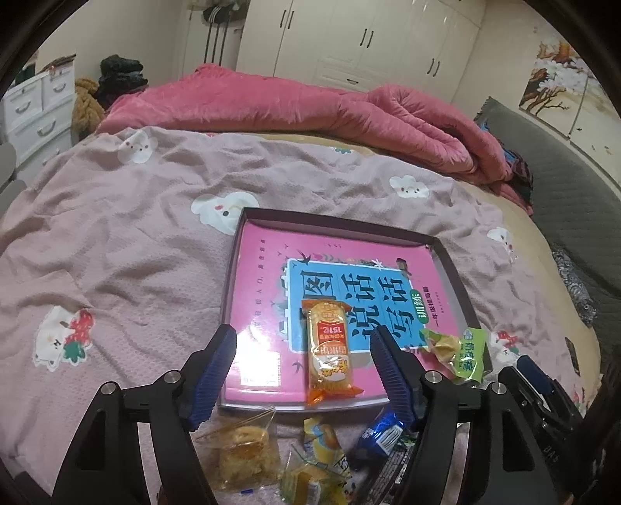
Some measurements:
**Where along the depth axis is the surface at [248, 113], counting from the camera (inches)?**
I'd estimate 19.8 inches.

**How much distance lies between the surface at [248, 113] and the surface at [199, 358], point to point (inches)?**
Close to 23.8 inches.

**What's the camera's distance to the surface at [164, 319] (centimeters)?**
Close to 19.9 centimeters.

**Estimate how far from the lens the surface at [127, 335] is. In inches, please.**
It's about 6.9 inches away.

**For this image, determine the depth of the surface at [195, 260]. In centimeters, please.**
Estimated at 24.2 centimeters.

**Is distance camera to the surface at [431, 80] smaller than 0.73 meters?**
no

